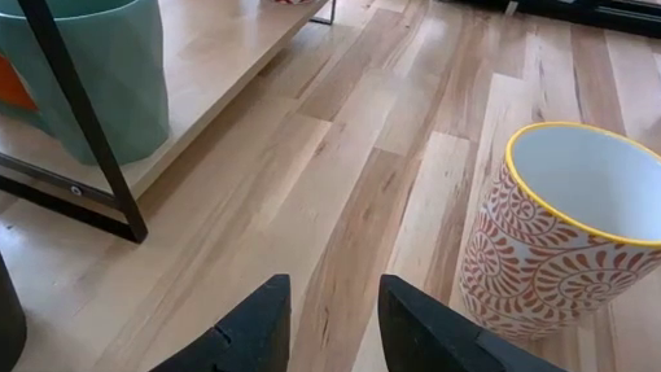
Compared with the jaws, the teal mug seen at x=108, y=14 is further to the left in the image.
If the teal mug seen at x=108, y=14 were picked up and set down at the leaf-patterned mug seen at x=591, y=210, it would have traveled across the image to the right.
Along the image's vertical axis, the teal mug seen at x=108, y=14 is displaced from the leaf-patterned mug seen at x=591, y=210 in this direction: up.
